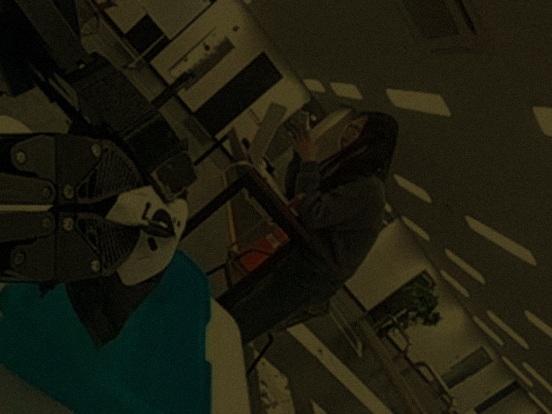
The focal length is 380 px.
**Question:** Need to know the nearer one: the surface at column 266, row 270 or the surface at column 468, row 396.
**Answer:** surface at column 266, row 270

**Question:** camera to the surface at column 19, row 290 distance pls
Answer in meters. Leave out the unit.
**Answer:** 0.30

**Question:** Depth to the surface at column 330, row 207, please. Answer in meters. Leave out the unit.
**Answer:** 1.39

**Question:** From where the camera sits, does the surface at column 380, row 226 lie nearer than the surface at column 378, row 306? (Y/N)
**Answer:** Y

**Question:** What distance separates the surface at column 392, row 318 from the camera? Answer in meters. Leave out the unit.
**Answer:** 6.78

